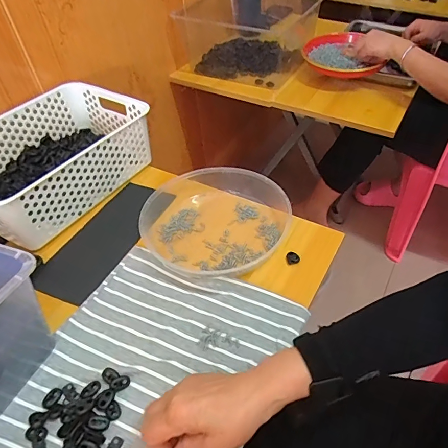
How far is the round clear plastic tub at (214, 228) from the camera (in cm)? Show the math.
Opposite edges: (138, 221), (291, 221)
Real size ≈ 24.4 cm
Size in the image = 291 - 138 = 153 px
Focal length ≈ 390 px
Depth = focal length · real size / size in the image = 390 · 24.4 / 153 = 62.2 cm
